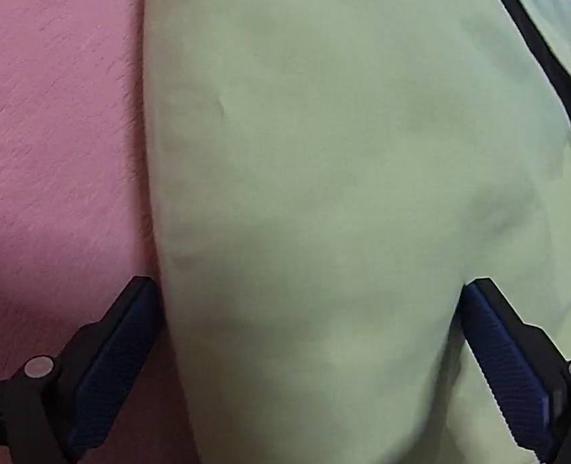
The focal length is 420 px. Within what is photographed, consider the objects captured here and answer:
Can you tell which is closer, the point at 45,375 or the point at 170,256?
the point at 45,375

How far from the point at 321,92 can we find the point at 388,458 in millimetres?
98

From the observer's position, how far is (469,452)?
10.8 centimetres

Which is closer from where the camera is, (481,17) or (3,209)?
(3,209)

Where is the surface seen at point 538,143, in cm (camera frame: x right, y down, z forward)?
(11.0, -3.6, 15.4)

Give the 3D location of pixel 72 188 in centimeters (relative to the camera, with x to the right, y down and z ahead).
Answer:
(-5.4, -1.0, 9.6)

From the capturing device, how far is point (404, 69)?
116mm

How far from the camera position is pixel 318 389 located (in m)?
0.088

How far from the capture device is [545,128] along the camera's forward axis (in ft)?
0.529

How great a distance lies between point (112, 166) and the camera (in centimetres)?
10.1

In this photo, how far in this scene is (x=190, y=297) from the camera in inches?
3.63

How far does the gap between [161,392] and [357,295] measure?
0.190 feet

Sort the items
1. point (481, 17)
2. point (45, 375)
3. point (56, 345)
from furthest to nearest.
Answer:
1. point (481, 17)
2. point (56, 345)
3. point (45, 375)

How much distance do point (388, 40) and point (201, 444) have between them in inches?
5.01

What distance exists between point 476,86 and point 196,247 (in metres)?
0.114

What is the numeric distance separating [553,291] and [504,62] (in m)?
0.101

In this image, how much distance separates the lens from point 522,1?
18.4 cm

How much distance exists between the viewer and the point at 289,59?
0.326ft

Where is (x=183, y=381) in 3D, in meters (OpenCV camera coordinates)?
(-0.025, 0.038, 0.097)

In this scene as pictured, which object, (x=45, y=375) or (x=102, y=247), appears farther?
(x=102, y=247)

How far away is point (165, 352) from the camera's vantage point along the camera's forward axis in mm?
105

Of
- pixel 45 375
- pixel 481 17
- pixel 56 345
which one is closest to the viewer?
pixel 45 375

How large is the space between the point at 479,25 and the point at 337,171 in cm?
10.8
